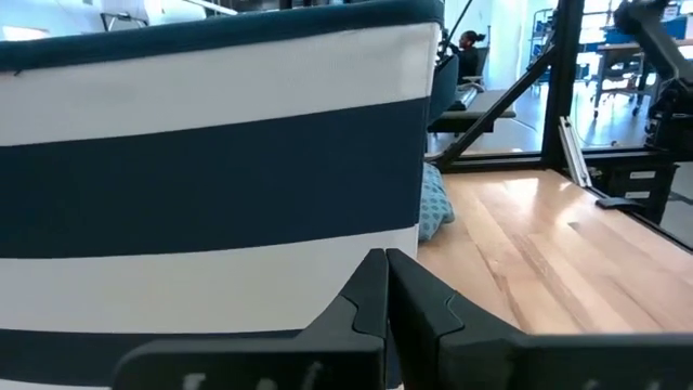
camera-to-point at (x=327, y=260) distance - 0.19 m
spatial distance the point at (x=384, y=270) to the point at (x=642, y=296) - 0.40 m
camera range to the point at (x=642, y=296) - 0.35 m
